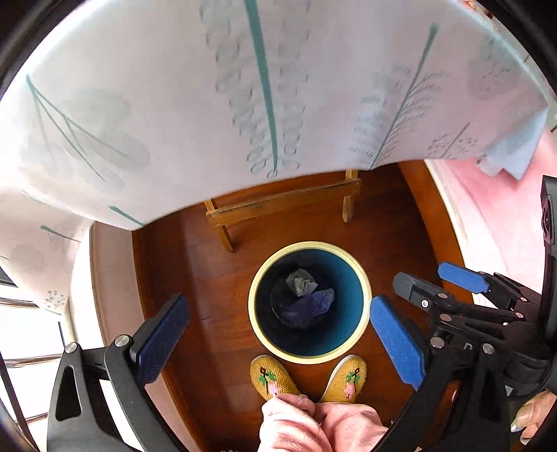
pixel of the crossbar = 285,203
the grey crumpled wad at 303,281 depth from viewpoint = 22.8 in.
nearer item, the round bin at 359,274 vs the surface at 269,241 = The round bin at 359,274.
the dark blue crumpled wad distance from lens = 22.0 in.
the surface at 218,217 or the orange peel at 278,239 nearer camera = Orange peel not found.
